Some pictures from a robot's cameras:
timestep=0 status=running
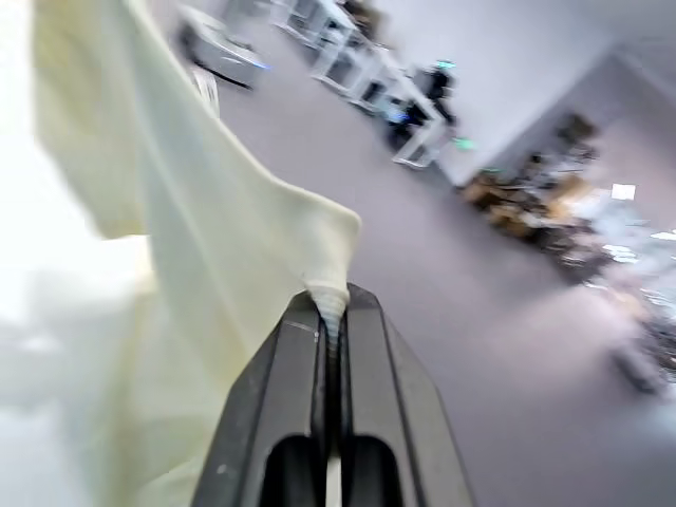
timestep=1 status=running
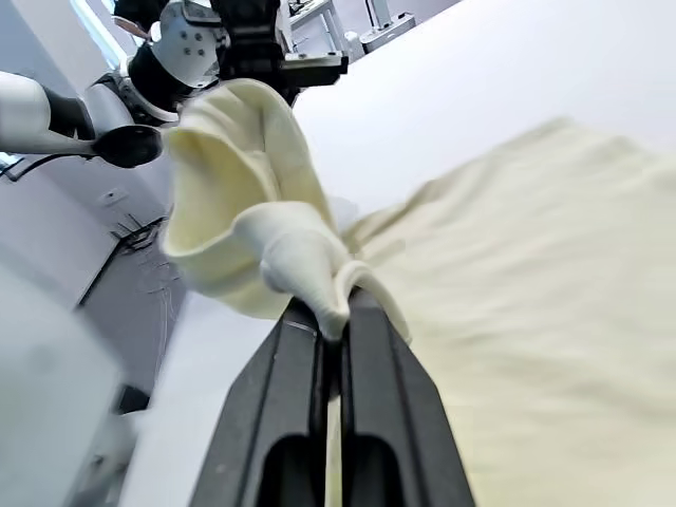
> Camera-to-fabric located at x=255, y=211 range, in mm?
95 millimetres
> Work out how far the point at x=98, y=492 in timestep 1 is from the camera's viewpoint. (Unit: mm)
225 millimetres
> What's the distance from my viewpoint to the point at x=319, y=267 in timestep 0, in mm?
81 millimetres
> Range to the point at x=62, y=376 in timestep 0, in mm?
223 millimetres
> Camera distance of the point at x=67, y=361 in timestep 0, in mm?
229 millimetres
